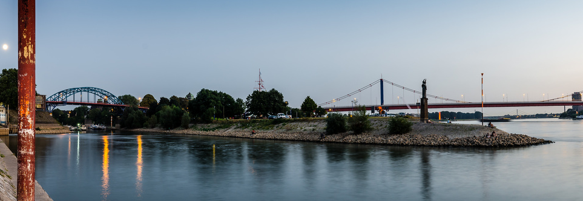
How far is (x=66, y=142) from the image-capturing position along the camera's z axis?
70494 millimetres

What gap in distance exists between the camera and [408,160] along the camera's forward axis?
39.8 metres

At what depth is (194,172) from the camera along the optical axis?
30.4 m

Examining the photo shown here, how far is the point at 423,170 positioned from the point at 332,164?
7274 mm

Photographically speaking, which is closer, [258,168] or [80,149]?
[258,168]

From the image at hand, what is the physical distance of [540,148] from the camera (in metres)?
54.1

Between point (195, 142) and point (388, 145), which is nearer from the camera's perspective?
point (388, 145)

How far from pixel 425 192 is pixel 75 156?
35652 mm

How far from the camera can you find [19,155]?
22.1ft

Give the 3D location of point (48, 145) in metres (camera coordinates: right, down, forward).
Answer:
(-35.25, 6.54, 60.76)

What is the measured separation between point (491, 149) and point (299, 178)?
31308mm

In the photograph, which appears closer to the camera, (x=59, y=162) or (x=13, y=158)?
(x=13, y=158)

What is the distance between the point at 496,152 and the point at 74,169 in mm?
40623

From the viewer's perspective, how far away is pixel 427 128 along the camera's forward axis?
6258 cm

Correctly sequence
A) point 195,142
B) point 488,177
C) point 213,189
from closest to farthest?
point 213,189 < point 488,177 < point 195,142

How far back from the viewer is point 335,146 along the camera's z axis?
191ft

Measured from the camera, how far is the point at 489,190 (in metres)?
23.7

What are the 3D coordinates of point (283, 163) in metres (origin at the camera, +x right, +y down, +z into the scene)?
(-0.72, 5.48, 37.42)

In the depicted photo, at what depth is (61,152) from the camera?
48403mm

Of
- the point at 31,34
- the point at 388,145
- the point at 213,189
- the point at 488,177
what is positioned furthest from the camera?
the point at 388,145

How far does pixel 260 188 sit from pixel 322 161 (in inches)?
626

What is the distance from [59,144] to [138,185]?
4822 cm

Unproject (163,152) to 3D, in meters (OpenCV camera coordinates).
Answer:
(-14.59, 5.99, 48.62)
